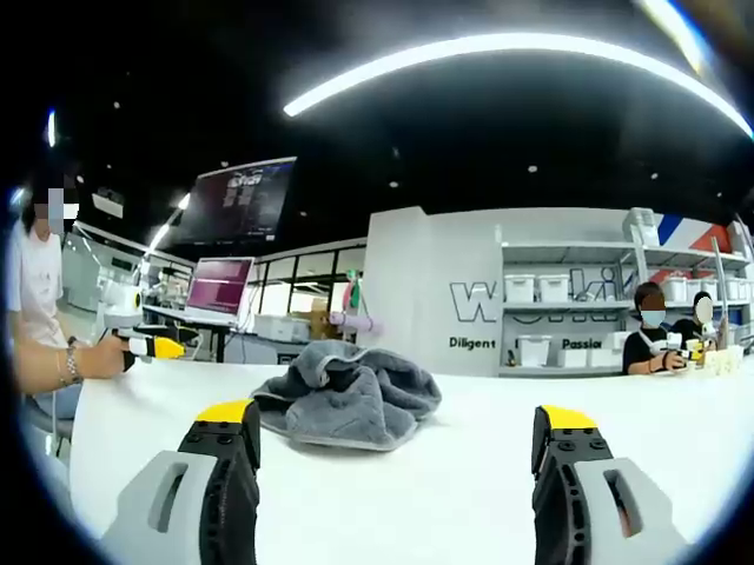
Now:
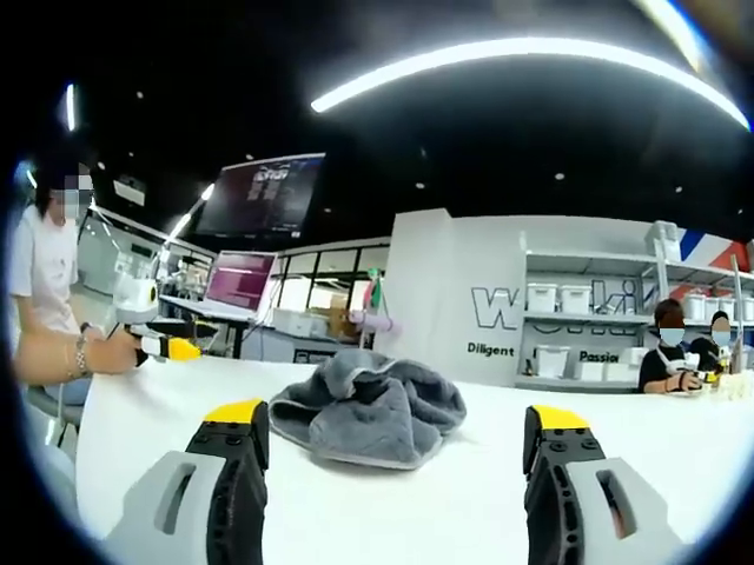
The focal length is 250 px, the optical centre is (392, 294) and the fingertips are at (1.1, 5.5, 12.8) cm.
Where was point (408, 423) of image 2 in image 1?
[379, 406]
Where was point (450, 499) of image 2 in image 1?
[424, 477]
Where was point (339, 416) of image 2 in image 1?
[315, 403]
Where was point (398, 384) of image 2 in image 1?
[369, 371]
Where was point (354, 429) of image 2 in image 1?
[327, 414]
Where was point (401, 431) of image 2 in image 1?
[371, 413]
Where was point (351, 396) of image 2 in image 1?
[325, 384]
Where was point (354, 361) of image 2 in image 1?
[324, 350]
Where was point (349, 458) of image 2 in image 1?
[322, 440]
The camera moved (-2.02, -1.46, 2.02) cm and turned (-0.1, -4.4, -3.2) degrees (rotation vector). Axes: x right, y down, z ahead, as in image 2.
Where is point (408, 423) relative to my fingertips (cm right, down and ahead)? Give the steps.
Match in image 1: (379, 406)
Lens distortion: too large to triangulate
Depth ≈ 26.2 cm
Right of the camera ≈ 1.9 cm
Down from the camera ≈ 14.9 cm
From the fingertips = (right, down, depth) - fingertips = (1.9, 14.9, 26.2) - (1.1, 5.5, 12.8) = (0.8, 9.4, 13.4) cm
Would closing now pinch that exact spot? no
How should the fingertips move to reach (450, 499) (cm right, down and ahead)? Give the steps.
Match in image 1: (424, 477)
Lens distortion: too large to triangulate
Depth ≈ 17.5 cm
Right of the camera ≈ 5.6 cm
Down from the camera ≈ 19.8 cm
From the fingertips = (right, down, depth) - fingertips = (5.6, 19.8, 17.5) - (1.1, 5.5, 12.8) = (4.5, 14.3, 4.7) cm
Would closing now pinch that exact spot? no
